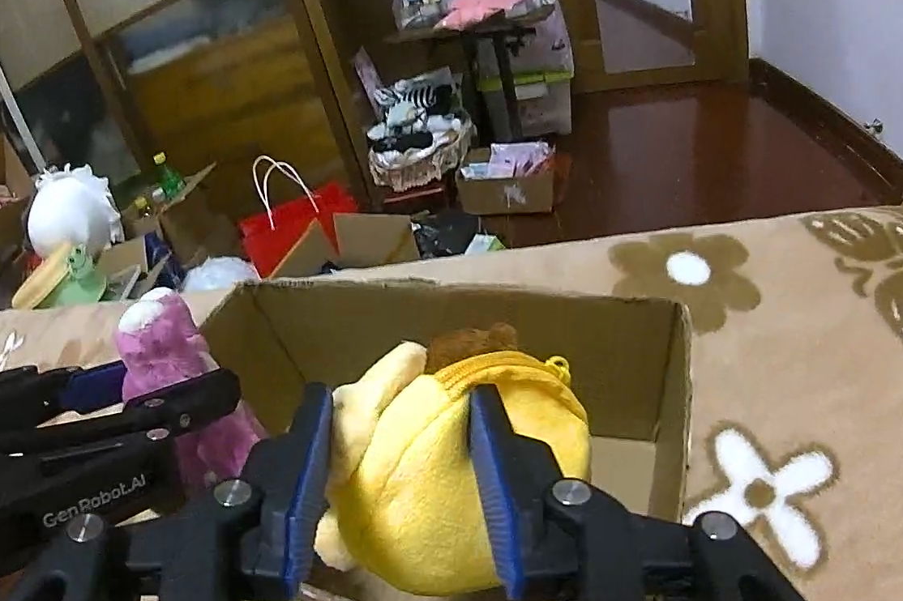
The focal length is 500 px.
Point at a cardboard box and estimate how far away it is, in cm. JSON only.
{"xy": [519, 195], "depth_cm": 118.0}
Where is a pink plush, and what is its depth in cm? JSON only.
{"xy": [159, 341], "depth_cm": 18.2}
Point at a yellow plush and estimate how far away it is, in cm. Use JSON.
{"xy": [402, 513], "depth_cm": 10.6}
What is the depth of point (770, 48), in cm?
140.6
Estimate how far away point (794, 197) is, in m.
1.038
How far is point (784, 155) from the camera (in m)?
1.179
